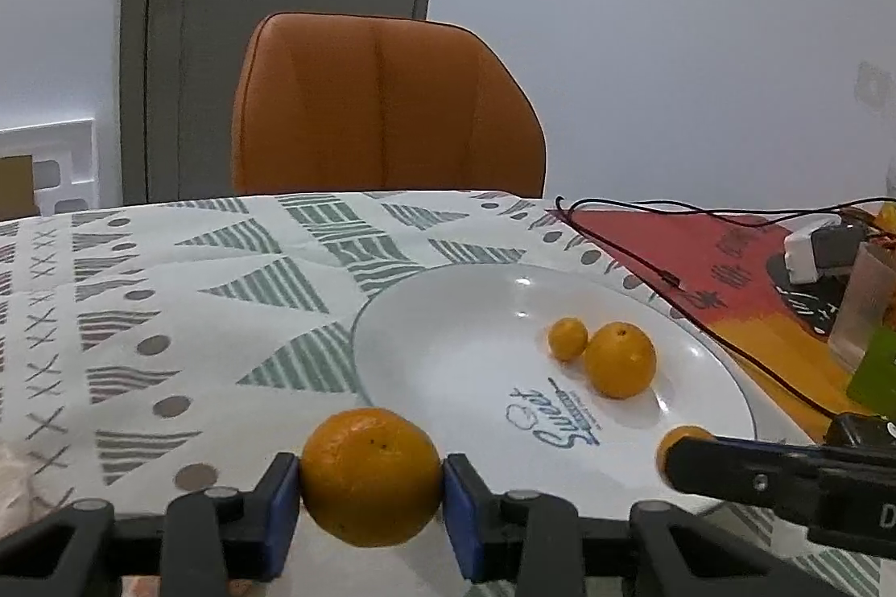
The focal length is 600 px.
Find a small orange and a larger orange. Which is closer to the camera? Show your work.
Small orange: at (620, 360), depth: about 29.9 cm
Larger orange: at (369, 469), depth: about 13.8 cm
Compare the depths: 13.8 < 29.9
Answer: larger orange
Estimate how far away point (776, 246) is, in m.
0.628
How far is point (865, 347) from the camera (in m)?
0.369
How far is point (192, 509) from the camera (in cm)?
9.7
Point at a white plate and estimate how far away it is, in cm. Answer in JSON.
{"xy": [450, 345], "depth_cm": 32.6}
